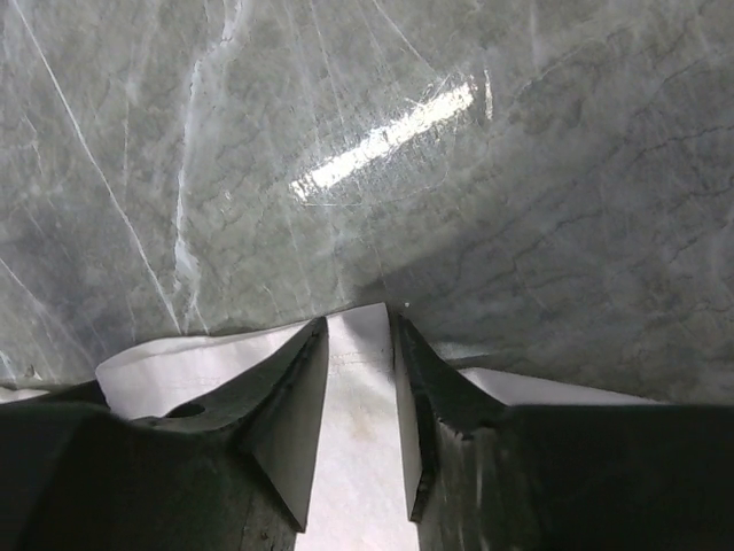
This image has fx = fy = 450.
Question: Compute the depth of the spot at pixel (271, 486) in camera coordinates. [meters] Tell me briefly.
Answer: The estimated depth of the spot at pixel (271, 486) from the camera is 0.078 m.

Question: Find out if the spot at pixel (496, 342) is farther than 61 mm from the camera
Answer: Yes.

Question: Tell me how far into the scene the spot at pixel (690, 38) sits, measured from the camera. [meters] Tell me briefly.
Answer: The range from the camera to the spot at pixel (690, 38) is 0.088 m.

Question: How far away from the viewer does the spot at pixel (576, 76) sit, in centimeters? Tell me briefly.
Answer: Looking through the camera, the spot at pixel (576, 76) is about 9.9 cm away.

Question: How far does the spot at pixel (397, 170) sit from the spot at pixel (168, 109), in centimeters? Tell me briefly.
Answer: Between the spot at pixel (168, 109) and the spot at pixel (397, 170), the distance is 8.8 cm.

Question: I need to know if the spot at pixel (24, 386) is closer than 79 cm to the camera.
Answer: Yes.

